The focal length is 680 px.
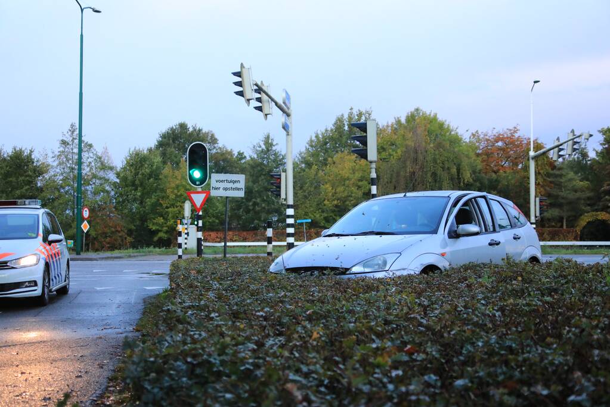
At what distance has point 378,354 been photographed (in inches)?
101

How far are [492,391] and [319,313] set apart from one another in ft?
5.25

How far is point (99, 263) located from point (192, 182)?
34.6 feet

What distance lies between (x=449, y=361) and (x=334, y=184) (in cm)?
5935

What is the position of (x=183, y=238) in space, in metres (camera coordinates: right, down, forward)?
(-6.93, 2.01, 38.72)

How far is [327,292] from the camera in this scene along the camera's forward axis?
482 cm

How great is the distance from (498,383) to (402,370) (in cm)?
33

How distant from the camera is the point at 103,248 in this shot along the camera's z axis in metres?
61.9

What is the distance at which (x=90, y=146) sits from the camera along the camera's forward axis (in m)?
53.2

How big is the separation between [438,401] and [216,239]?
51.4 meters

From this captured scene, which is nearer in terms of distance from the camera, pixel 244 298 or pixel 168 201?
pixel 244 298

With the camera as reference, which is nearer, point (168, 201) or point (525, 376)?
point (525, 376)

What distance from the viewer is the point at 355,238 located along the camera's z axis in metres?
7.76

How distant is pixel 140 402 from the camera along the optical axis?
273cm

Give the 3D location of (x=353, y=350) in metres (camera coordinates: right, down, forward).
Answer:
(0.19, 0.58, 2.68)

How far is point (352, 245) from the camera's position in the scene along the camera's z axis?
7383mm

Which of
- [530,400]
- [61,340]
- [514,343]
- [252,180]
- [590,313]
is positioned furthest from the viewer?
[252,180]

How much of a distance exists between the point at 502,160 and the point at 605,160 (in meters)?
12.8

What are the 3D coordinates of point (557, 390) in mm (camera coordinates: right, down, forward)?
(799, 590, 2137)

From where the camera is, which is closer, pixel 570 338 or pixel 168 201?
pixel 570 338

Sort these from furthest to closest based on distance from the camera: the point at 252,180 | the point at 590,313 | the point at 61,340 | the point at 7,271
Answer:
1. the point at 252,180
2. the point at 7,271
3. the point at 61,340
4. the point at 590,313

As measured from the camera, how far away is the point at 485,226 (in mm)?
8703

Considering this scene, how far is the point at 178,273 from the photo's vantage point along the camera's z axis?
7.88m
